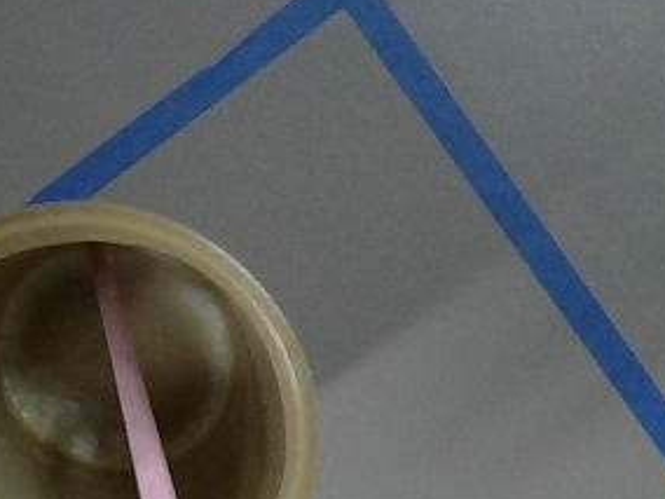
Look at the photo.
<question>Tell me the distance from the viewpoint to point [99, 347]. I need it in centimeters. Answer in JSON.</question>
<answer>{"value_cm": 29.4}</answer>
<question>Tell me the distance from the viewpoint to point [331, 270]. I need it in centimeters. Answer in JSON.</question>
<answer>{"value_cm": 31.4}</answer>
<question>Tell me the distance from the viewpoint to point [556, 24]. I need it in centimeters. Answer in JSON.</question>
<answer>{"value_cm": 32.0}</answer>
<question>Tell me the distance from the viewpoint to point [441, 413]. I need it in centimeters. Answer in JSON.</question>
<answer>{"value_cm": 31.9}</answer>
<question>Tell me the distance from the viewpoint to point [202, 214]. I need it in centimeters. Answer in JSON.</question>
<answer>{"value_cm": 30.9}</answer>
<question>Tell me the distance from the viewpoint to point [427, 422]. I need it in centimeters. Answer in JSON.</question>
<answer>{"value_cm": 31.9}</answer>
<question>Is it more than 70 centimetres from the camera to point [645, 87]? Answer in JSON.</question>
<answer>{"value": false}</answer>
